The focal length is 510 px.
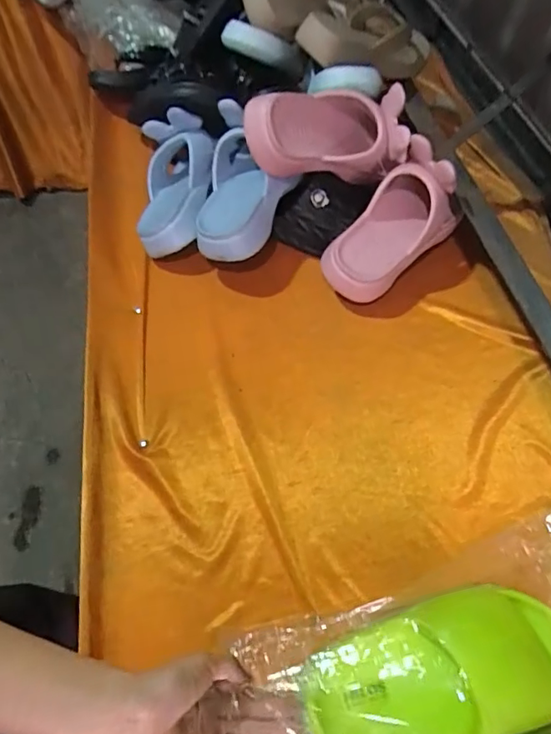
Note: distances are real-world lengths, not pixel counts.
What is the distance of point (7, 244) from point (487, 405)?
1701mm

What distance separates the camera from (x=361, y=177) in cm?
66.6

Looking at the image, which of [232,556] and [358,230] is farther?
[358,230]

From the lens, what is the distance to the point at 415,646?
393 millimetres

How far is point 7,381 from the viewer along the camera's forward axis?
138.7 cm

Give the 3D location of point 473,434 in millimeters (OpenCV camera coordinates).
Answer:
(220, 75, 563)

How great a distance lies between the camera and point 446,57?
3.220 ft

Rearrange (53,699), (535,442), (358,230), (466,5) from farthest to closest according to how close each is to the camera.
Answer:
(466,5) > (358,230) > (535,442) > (53,699)

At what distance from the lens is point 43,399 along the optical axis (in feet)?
4.41

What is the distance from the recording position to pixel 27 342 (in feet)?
4.88

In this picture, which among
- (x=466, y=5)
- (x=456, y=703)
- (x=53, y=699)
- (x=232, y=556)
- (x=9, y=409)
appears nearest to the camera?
(x=53, y=699)

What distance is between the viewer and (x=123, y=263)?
2.244 feet

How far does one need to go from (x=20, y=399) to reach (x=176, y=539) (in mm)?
1035

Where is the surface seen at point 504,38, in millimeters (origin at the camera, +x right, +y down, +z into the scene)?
(433, -620, 958)

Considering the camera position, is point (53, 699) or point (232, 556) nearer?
point (53, 699)

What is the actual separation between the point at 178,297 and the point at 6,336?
41.89 inches

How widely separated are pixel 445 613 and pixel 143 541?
0.28 metres

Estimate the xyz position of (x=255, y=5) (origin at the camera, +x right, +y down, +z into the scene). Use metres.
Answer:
(-0.028, -0.502, 0.703)

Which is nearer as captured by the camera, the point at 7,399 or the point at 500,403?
the point at 500,403

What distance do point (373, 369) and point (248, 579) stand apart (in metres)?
0.28

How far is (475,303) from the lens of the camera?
66.5cm

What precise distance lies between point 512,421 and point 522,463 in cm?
4.8

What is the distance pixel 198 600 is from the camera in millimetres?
471
